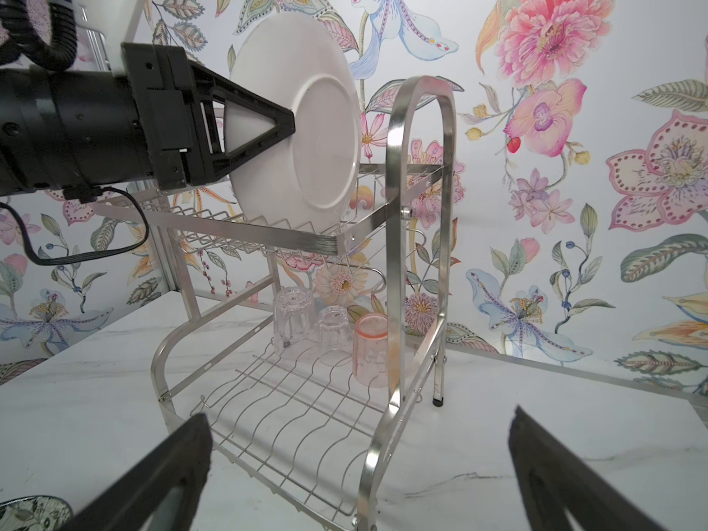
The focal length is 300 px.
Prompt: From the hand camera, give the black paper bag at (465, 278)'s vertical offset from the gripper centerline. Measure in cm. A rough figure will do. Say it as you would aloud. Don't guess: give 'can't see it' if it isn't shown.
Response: can't see it

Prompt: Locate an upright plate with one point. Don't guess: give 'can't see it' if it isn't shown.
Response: (301, 131)

